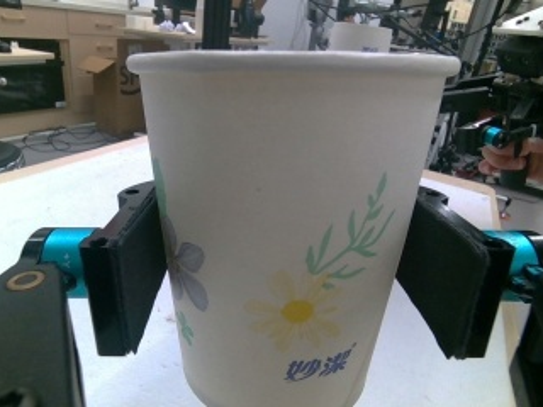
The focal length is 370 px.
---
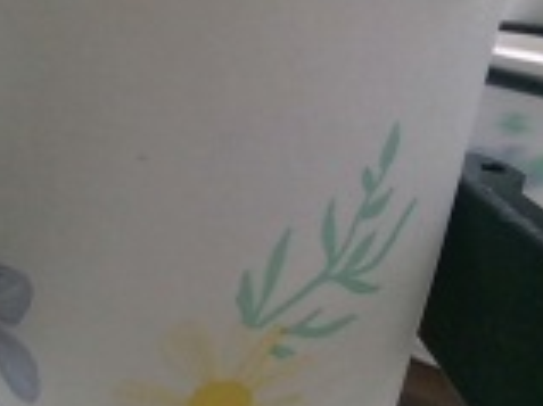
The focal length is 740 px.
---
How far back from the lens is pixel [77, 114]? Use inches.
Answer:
2.5 in
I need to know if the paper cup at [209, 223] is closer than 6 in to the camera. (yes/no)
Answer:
yes
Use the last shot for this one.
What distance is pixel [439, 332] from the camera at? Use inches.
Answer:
3.9 in
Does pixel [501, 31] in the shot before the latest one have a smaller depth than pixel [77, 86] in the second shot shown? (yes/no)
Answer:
no
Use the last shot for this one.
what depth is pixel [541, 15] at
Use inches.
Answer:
13.6 in
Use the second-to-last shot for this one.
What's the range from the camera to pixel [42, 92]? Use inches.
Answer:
94.5 in
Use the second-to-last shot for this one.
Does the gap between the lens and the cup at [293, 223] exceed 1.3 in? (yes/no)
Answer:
yes
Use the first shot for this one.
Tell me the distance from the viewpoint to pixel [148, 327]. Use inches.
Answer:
9.6 in
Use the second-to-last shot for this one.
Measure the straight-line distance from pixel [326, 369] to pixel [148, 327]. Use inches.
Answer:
7.6 in
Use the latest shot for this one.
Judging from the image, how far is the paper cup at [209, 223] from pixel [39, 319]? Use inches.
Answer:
0.8 in
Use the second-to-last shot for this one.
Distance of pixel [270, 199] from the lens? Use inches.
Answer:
2.6 in
